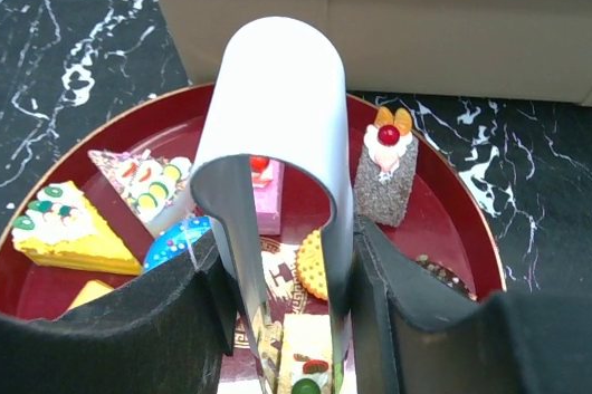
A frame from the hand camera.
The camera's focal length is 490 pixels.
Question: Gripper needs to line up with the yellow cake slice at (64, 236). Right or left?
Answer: Left.

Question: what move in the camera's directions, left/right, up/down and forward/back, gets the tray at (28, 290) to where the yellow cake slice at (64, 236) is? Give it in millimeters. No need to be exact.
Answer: 32mm to the right, 36mm up, 18mm back.

